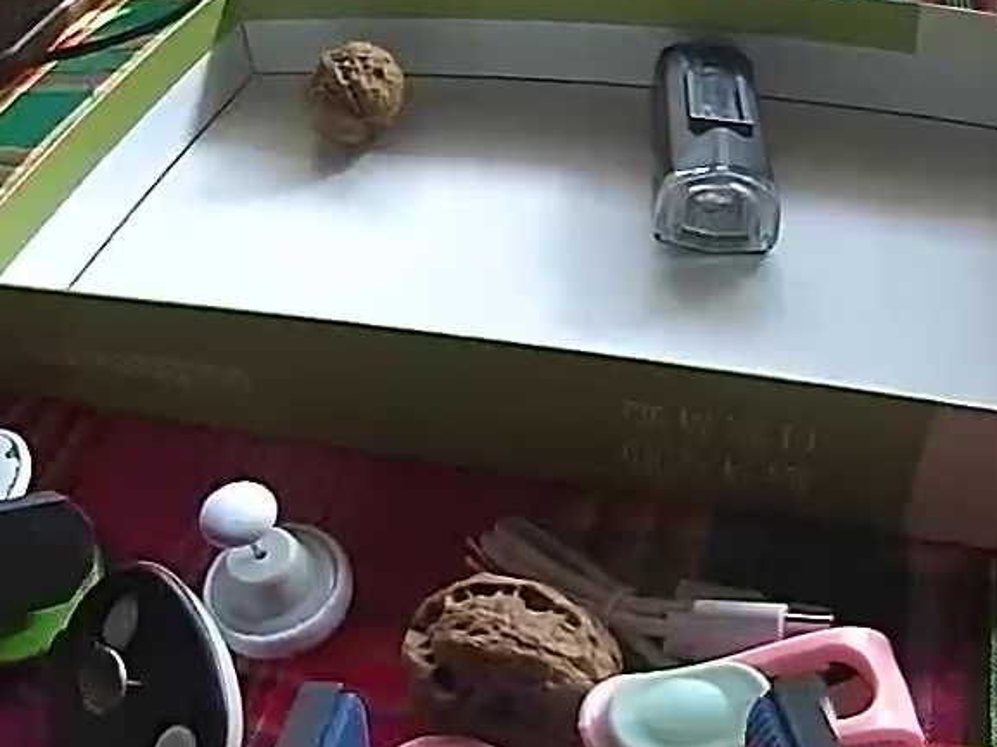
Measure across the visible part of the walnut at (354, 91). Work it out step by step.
Actual span ≈ 2.8 cm
Edges: (317, 129), (391, 56)
Apparent span = √((391 - 317)² + (129 - 56)²) = 104 px
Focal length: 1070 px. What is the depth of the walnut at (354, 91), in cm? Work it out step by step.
Depth = focal length · actual span / apparent span = 1070 · 2.8 / 104 = 28.8 cm
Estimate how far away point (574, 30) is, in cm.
27.9
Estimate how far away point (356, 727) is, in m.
0.11
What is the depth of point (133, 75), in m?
0.26
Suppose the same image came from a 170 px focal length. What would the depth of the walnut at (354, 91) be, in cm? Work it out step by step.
Depth = focal length · actual span / apparent span = 170 · 2.8 / 104 = 4.6 cm
